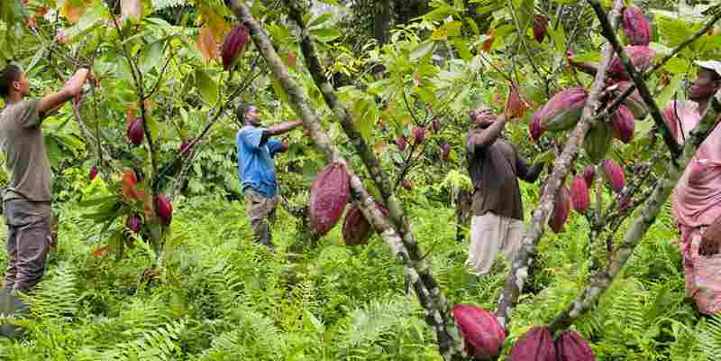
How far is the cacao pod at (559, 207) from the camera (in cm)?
152.3
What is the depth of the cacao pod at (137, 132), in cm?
231.6
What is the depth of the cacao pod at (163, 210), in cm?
249.4
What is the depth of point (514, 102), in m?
1.73
